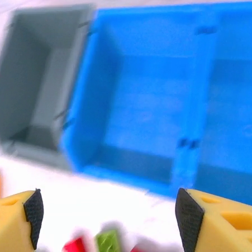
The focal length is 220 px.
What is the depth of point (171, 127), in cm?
34.8
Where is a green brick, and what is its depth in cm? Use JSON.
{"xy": [109, 242], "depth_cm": 32.0}
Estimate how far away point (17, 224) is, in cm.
6.9
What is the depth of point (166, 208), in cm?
32.4
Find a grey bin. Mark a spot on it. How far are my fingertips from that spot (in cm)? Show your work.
Where the fingertips would meet: at (108, 201), depth: about 9.3 cm
Grey bin: at (35, 78), depth: about 43.8 cm
Forward = object depth - fingertip depth = 43.8 - 9.3 = 34.5 cm
Right of the fingertips: about -14.1 cm
Down from the fingertips: about -11.4 cm
Distance = sqrt(forward^2 + right^2 + down^2) = sqrt(34.5^2 + (-14.1)^2 + (-11.4)^2) = 39.0 cm
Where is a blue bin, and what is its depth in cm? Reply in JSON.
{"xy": [181, 95], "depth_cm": 35.5}
